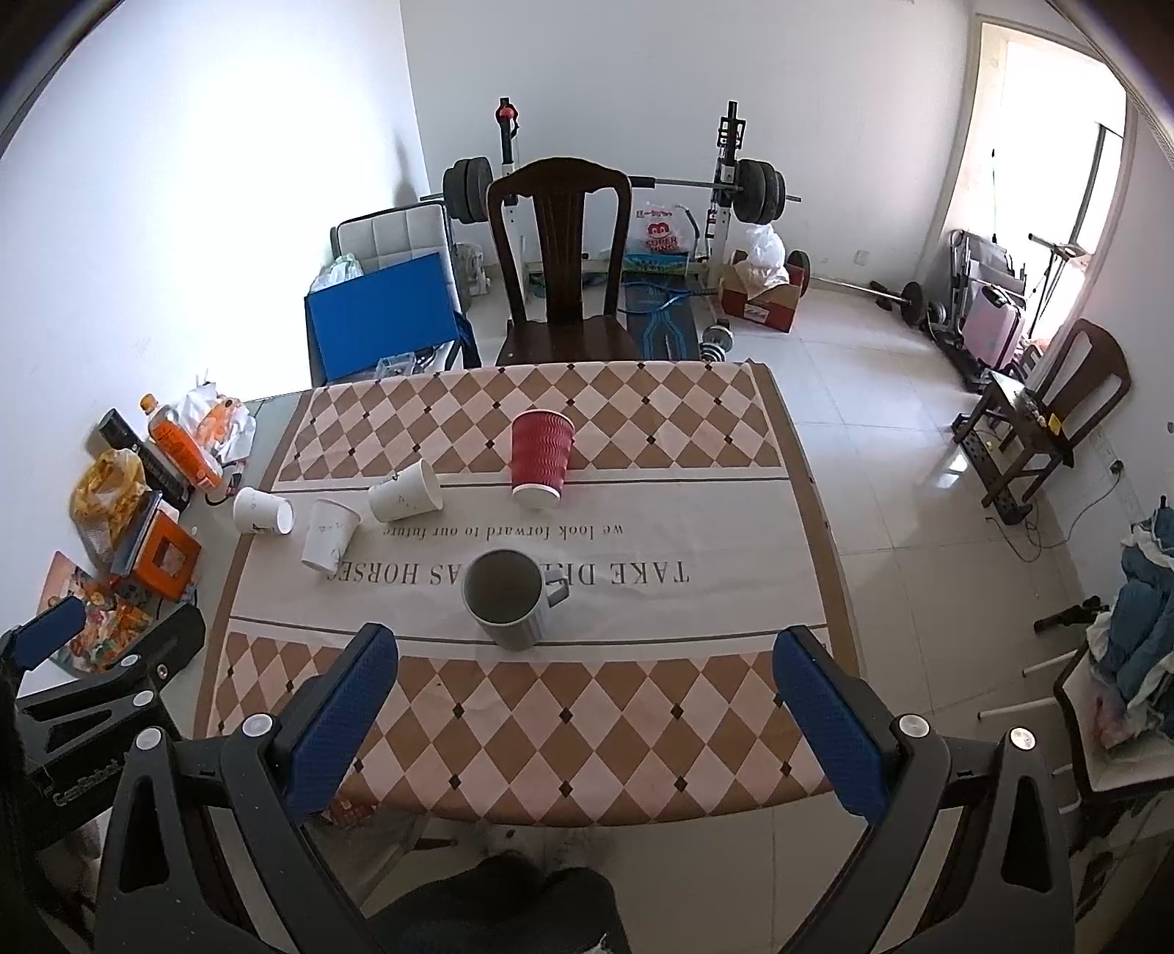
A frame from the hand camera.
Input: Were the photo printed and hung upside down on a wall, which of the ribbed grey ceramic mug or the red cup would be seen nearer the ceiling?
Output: the ribbed grey ceramic mug
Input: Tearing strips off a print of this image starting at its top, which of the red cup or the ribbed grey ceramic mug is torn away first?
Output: the red cup
